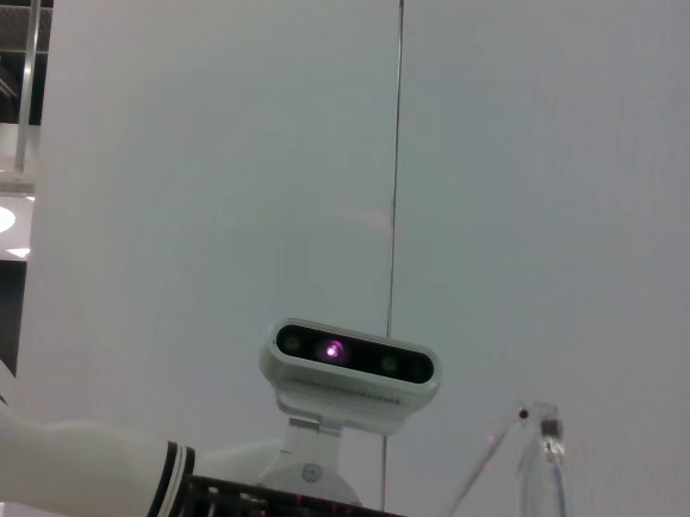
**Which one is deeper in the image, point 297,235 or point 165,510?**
Point 297,235

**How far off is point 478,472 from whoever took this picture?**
736 mm

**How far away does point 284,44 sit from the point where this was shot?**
795 mm

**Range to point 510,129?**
795 mm

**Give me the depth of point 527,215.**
783 mm

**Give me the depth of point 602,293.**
776 mm

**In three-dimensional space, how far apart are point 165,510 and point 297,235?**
403 mm

